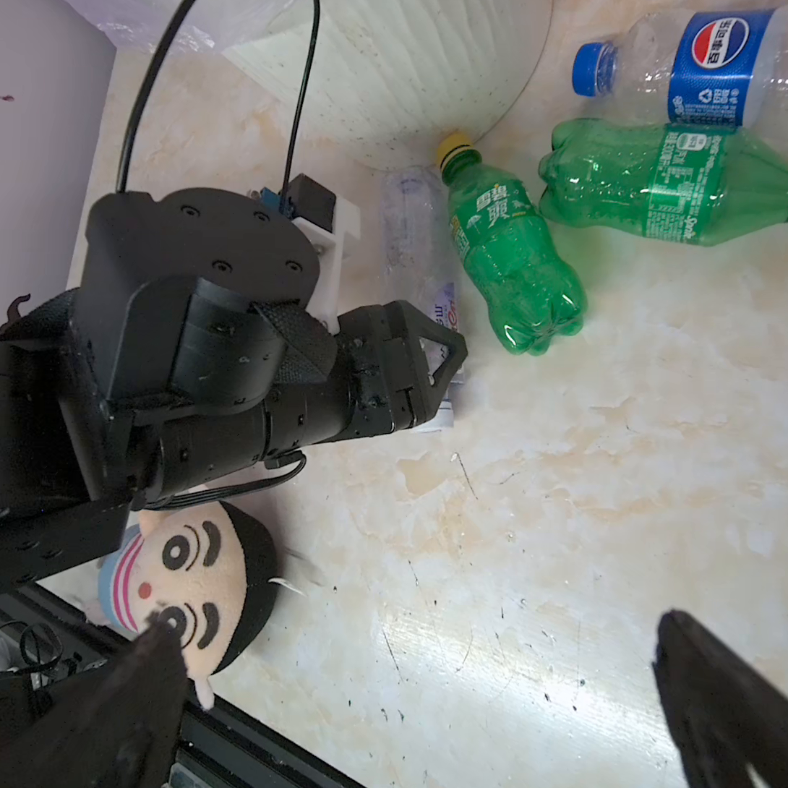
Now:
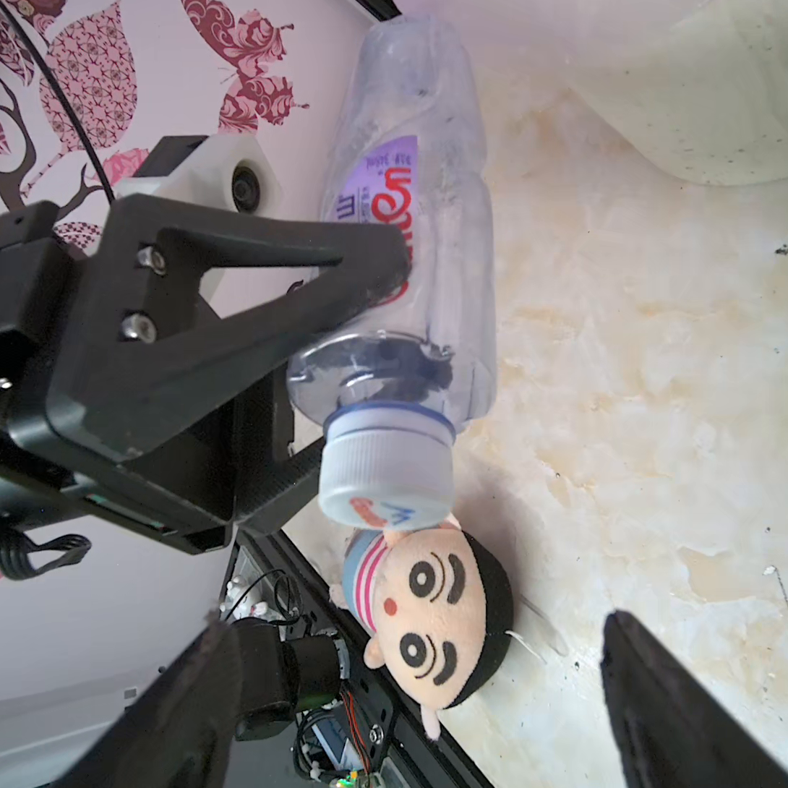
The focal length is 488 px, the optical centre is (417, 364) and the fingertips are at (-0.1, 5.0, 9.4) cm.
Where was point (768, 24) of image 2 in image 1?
[367, 35]
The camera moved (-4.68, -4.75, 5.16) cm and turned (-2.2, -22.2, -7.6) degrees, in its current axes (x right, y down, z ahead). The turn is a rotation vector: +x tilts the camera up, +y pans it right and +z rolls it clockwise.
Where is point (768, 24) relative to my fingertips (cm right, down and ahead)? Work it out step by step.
In image 1: (367, 35)
Lens distortion: small
Corrected for the turn = (367, 35) rotated by (2.2, 22.2, 7.6) degrees = (611, -3)
Shift in x = 611 − 768 = -157 px
Pixels from centre = 611 − 417 = 194 px
Depth = (focal length × move right − pixels from centre × move ahead) ÷ shift = (488 × (-4.68) − 194 × 5.16) ÷ (-157) = (-2283.84 − 1001.04) ÷ (-157) = -3284.88 ÷ (-157) = 20.9 cm
Right of the camera ≈ 15.1 cm
Down from the camera ≈ -13.6 cm
From the fingertips = (right, down, depth) − fingertips = (15.1, -13.6, 20.9) − (-0.1, 5.0, 9.4) = (15.2, -18.6, 11.5) cm
If I closed now, would that point be between the fingertips? no
